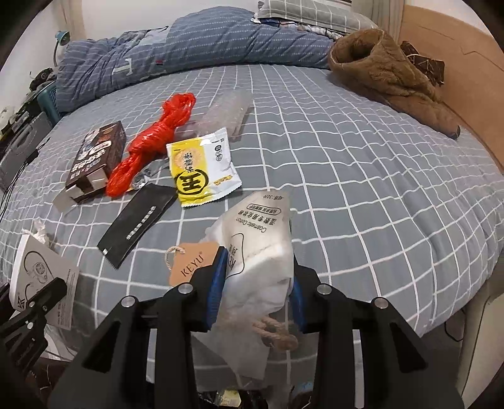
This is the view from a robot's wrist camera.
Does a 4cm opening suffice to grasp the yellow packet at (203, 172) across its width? No
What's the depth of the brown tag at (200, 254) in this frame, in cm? About 12.4cm
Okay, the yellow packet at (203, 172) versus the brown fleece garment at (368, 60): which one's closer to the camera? The yellow packet
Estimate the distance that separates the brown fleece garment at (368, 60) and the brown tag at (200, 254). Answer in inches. About 24.6in
